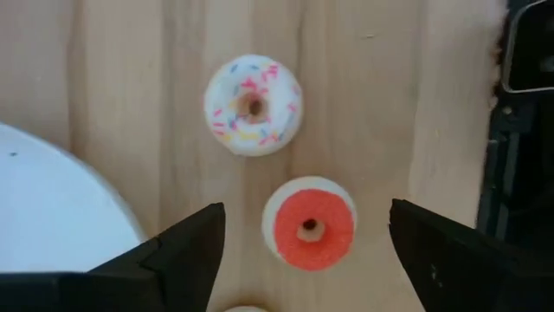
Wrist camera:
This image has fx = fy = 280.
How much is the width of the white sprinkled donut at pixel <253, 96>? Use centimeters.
around 4.9cm

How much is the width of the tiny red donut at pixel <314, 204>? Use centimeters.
around 4.1cm

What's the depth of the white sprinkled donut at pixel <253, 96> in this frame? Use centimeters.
around 13.9cm

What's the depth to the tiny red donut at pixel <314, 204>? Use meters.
around 0.143m

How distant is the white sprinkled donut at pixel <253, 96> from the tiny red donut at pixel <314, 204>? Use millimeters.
around 62mm

